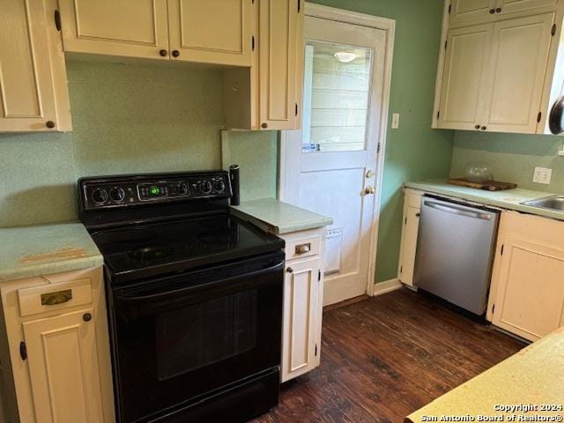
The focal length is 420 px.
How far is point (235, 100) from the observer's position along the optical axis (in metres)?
2.13

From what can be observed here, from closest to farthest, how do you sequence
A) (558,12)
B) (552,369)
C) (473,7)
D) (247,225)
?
(552,369), (247,225), (558,12), (473,7)

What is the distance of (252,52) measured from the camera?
1.95 meters

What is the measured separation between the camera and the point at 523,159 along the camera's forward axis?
301cm

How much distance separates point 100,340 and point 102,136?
0.94m

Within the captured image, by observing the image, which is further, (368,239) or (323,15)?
(368,239)

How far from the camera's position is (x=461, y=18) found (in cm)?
298

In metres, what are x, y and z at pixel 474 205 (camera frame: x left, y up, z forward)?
(-1.27, 0.04, 2.75)

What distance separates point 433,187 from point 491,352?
1162 millimetres

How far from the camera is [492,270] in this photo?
2.74 meters

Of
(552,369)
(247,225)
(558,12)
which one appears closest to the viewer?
(552,369)

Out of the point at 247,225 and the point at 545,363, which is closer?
the point at 545,363

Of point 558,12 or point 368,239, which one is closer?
point 558,12

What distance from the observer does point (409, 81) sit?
120 inches

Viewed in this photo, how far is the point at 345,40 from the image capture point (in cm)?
266

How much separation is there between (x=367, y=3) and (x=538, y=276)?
2009mm

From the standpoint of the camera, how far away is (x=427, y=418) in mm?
772

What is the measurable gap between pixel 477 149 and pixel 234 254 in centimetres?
248

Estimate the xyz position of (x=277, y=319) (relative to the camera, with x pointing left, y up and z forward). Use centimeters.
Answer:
(2, -50, 192)

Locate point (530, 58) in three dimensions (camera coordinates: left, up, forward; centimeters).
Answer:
(-156, 96, 261)

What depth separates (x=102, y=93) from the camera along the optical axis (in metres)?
1.93

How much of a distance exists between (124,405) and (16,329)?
1.61 feet

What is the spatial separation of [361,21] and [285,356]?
211 cm
